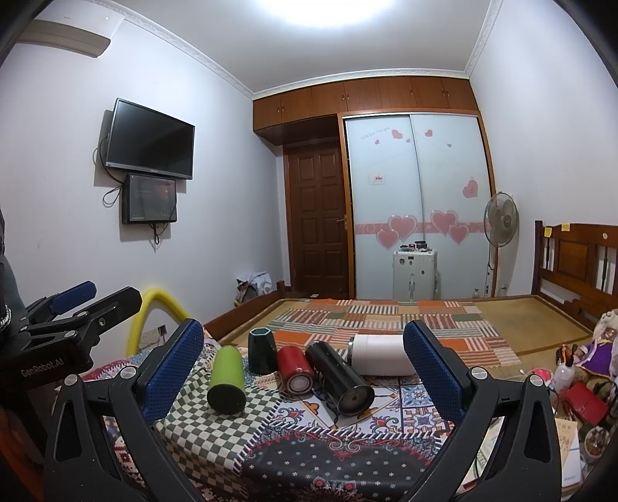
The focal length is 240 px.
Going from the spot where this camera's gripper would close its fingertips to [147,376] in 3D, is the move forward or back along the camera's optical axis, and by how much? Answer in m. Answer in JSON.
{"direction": "back", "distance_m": 0.066}

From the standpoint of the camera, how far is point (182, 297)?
1.536 m

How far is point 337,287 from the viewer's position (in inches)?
117.94

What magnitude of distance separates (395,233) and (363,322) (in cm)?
128.8

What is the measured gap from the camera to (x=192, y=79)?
144.4 centimetres

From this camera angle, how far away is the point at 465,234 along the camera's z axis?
1894 mm

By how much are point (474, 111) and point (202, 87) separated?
8.669 feet

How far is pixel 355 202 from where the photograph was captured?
2.269 m

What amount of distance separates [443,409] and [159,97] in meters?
1.946

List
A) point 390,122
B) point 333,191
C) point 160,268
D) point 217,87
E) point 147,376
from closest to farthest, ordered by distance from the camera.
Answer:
point 147,376 < point 160,268 < point 217,87 < point 390,122 < point 333,191

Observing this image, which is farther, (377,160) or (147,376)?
(377,160)

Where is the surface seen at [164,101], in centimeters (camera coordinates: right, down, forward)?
(-99.1, -111.4, 124.2)

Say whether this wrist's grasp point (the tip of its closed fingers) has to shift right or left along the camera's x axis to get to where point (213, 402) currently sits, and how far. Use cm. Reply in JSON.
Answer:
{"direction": "left", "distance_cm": 14.3}

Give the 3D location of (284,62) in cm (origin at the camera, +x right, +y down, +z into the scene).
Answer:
(-17.0, -190.7, 178.1)

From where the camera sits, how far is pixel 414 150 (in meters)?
1.972

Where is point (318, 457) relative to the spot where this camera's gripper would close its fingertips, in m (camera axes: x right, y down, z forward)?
(0.020, 0.223, 0.096)

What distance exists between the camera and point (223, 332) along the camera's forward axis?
3.394ft

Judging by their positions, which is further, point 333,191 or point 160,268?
point 333,191

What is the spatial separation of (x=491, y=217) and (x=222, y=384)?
191.9 centimetres

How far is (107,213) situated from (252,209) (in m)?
1.639

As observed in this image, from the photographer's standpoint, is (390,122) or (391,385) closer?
(391,385)

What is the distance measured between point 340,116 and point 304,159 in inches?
36.23

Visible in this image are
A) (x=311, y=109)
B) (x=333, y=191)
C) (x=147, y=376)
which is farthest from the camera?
(x=333, y=191)

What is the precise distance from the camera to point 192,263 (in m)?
1.652

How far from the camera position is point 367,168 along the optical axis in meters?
2.176

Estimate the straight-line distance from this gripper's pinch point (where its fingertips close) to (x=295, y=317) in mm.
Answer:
1201

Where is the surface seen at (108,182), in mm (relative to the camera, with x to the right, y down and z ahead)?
(-1080, -409, 960)
